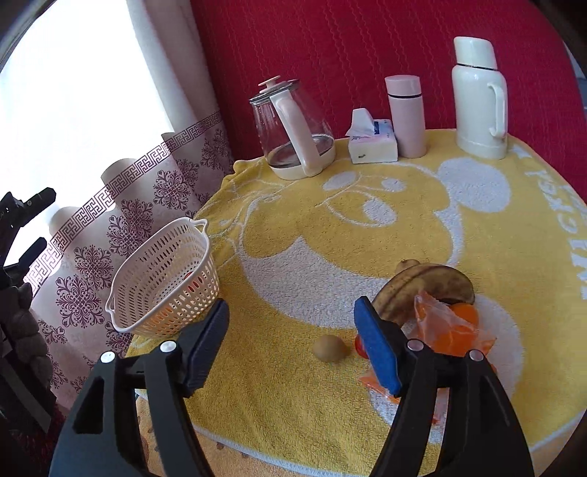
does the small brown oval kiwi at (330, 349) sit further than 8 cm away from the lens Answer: Yes.
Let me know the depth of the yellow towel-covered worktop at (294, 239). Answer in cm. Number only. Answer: 30.9
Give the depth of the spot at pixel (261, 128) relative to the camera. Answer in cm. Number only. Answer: 40.2
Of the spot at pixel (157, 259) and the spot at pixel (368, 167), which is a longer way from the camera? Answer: spot at pixel (368, 167)
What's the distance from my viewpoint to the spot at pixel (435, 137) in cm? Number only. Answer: 39.3
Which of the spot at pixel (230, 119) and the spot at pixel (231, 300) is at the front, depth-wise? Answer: spot at pixel (231, 300)
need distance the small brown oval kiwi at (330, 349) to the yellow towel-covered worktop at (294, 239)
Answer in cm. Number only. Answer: 17.1
